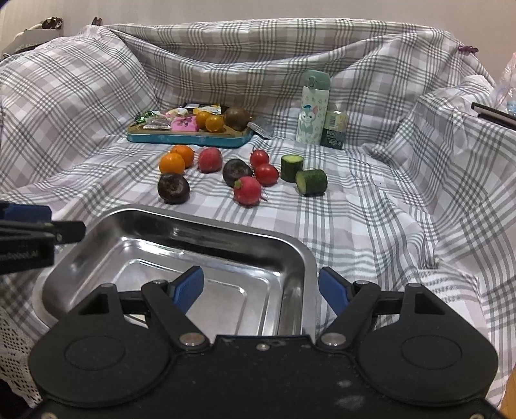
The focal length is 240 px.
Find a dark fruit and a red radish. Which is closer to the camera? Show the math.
Dark fruit: at (235, 169), depth ≈ 35.2 cm
Red radish: at (246, 191), depth ≈ 30.6 cm
Comparison: 30.6 < 35.2
Closer: red radish
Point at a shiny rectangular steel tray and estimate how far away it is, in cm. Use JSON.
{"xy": [260, 275], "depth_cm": 24.5}
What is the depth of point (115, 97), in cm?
49.6
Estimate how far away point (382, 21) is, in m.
0.431
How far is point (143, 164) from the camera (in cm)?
37.0
